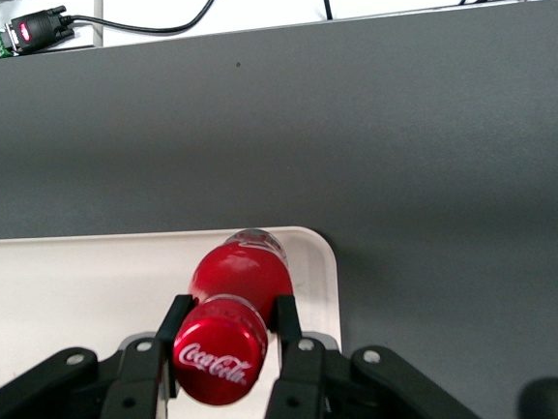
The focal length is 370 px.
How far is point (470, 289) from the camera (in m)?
0.303
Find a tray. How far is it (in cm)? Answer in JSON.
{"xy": [55, 285], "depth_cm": 35.9}
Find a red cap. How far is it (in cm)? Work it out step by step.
Location: (220, 362)
Opposite edges: (178, 331), (260, 368)
Apparent size = sqrt((260 - 178)^2 + (368 - 331)^2) = 90 px
Real size ≈ 2.6 cm
Distance = focal length * real size / apparent size = 370 * 2.6 / 90 = 10.7 cm
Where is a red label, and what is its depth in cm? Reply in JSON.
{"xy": [241, 271], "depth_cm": 15.6}
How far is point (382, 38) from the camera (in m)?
0.338
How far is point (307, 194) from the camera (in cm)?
33.3
